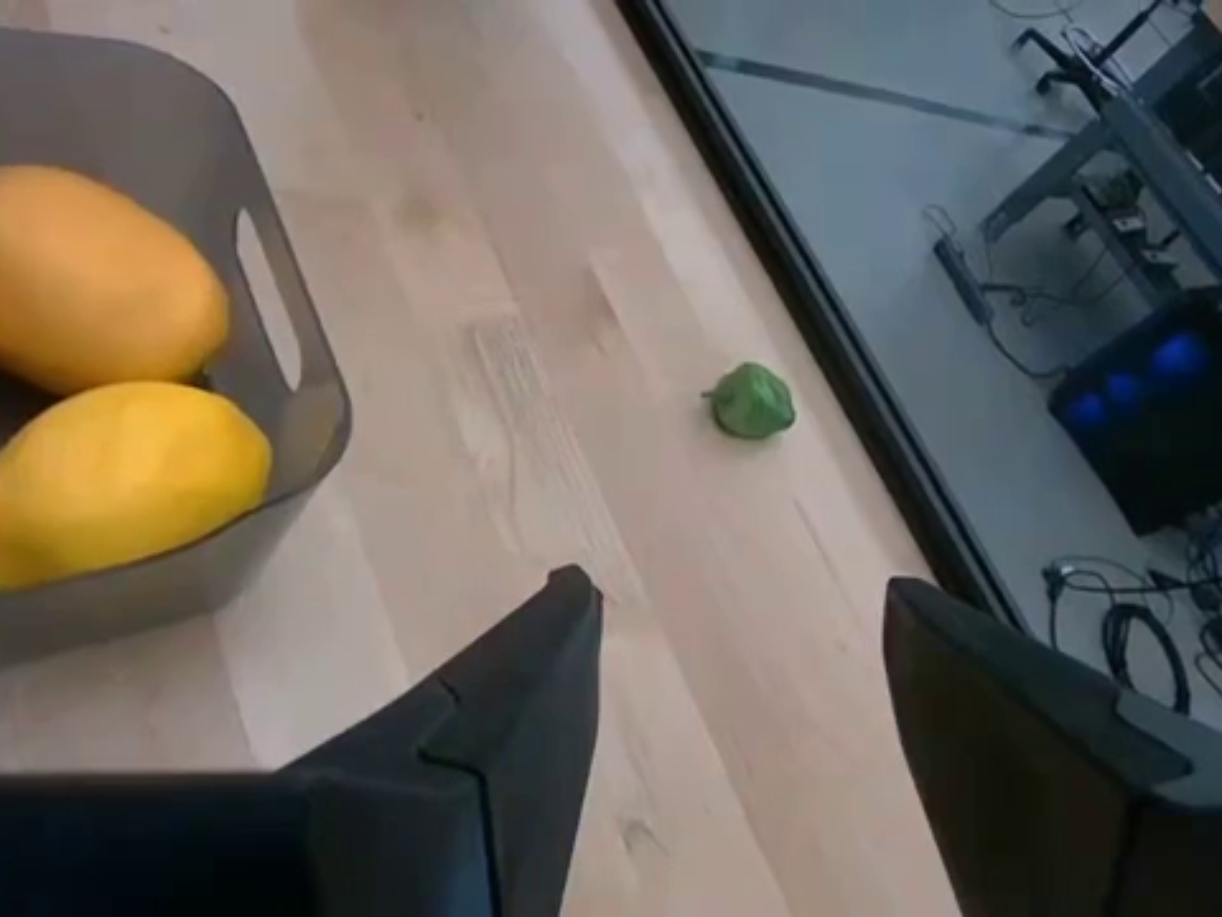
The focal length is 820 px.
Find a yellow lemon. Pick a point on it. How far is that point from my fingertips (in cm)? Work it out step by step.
Where the fingertips would meet: at (747, 601), depth ≈ 10.9 cm
Yellow lemon: at (133, 469), depth ≈ 19.1 cm
Ahead = object depth − fingertip depth = 19.1 − 10.9 = 8.2 cm
Right of the fingertips ≈ -13.6 cm
Down from the fingertips ≈ -1.7 cm
Distance = √(ahead² + right² + down²) = √(8.2² + (-13.6)² + (-1.7)²) = 16.0 cm
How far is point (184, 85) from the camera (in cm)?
21.9
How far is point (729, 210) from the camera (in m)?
0.463
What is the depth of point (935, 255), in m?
2.436
